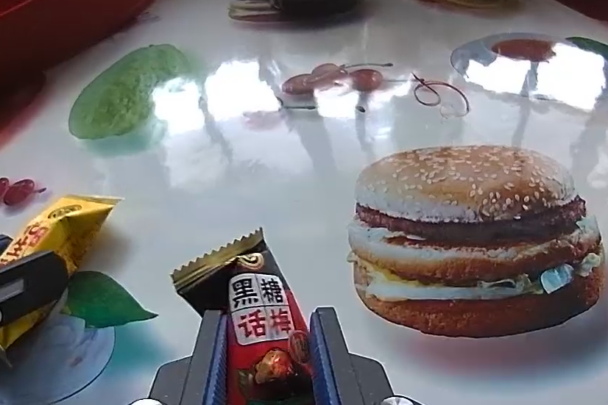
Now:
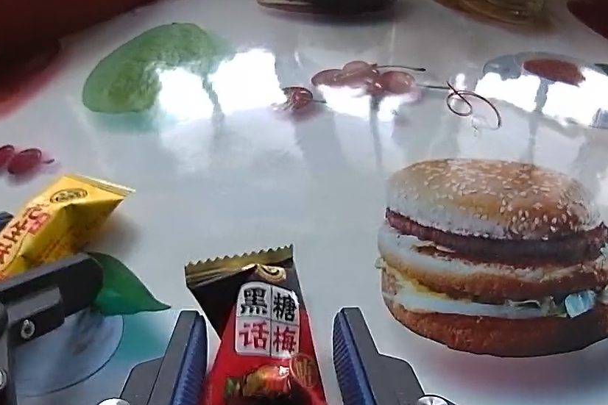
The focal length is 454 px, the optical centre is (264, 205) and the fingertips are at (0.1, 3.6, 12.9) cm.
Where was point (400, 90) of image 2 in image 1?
[369, 88]
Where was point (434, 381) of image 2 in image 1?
[407, 370]
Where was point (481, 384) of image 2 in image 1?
[458, 366]
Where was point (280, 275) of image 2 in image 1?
[259, 261]
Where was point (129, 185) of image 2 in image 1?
[117, 195]
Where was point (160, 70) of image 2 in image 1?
[138, 92]
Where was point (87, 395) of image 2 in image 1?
[85, 403]
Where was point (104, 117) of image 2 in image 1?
[90, 142]
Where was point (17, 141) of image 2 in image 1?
[11, 173]
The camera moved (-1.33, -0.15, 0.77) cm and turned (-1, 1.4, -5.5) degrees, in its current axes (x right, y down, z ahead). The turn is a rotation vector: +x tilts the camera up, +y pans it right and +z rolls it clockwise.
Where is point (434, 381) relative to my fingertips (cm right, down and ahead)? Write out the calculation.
In image 1: (407, 370)
Lens distortion: too large to triangulate
Depth ≈ 11.5 cm
Right of the camera ≈ 4.8 cm
Down from the camera ≈ 5.0 cm
From the fingertips = (right, down, depth) − fingertips = (4.8, 5.0, 11.5) − (0.1, 3.6, 12.9) = (4.7, 1.4, -1.4) cm
Would the fingertips close on that exact spot? maybe
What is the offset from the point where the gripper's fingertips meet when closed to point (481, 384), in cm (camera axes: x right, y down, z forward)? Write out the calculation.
In image 1: (458, 366)
Lens distortion: too large to triangulate
Depth ≈ 11.2 cm
Right of the camera ≈ 6.2 cm
Down from the camera ≈ 5.1 cm
From the fingertips = (right, down, depth) − fingertips = (6.2, 5.1, 11.2) − (0.1, 3.6, 12.9) = (6.1, 1.5, -1.7) cm
Would the fingertips close on that exact spot? no
